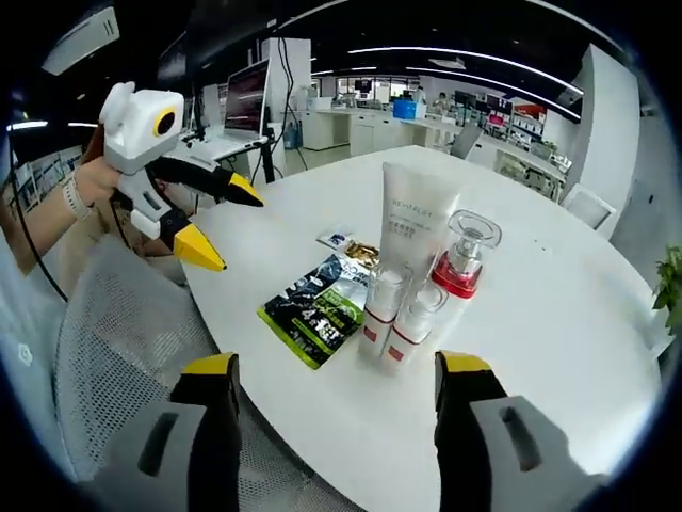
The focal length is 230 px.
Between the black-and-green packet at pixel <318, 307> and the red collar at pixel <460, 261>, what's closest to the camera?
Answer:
The red collar is nearer the lens.
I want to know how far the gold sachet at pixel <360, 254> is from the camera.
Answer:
Approximately 36.0cm.
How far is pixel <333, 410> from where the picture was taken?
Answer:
That's 18.1cm.
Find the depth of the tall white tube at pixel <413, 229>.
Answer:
I'd estimate 15.8cm.
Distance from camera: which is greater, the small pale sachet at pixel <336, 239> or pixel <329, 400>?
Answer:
The small pale sachet at pixel <336, 239> is the more distant one.
